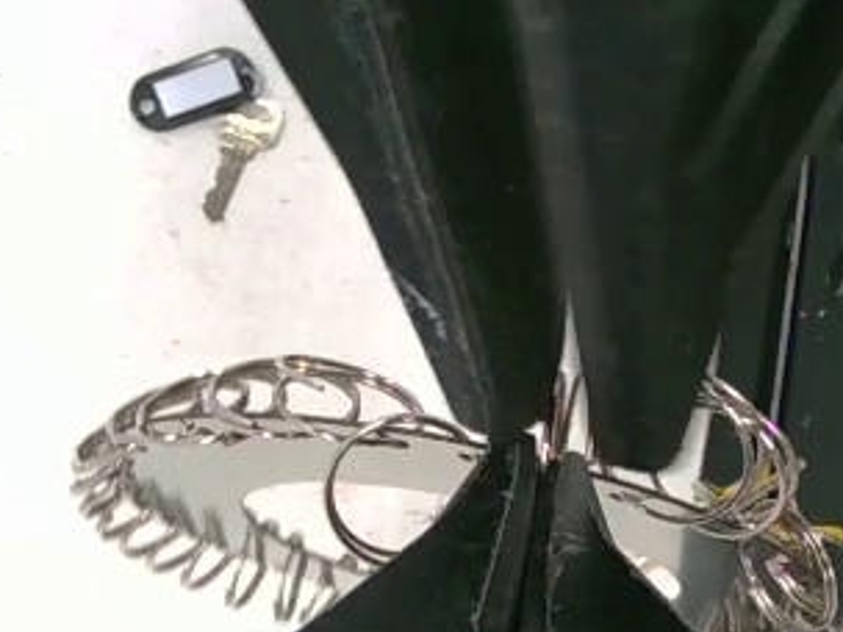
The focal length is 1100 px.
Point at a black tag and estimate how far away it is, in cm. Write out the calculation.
Location: (195, 90)
Edges: (130, 109), (252, 72)
Apparent size = sqrt((252 - 130)^2 + (109 - 72)^2) = 127 px
Actual size: about 4.8 cm
Distance = focal length * actual size / apparent size = 1100 * 4.8 / 127 = 41.6 cm
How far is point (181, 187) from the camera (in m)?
0.41
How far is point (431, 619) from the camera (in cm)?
8.6
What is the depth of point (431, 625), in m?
0.09
